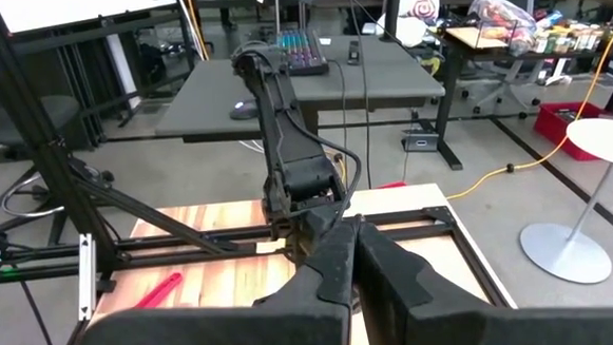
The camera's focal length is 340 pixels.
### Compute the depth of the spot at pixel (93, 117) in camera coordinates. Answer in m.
2.69

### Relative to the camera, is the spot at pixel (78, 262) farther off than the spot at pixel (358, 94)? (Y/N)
N

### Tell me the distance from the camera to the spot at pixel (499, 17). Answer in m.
2.05

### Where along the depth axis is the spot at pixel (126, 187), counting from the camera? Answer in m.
2.29

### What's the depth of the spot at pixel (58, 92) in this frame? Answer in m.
2.37

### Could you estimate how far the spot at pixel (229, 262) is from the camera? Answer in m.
0.72

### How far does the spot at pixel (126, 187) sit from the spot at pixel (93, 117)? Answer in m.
0.79

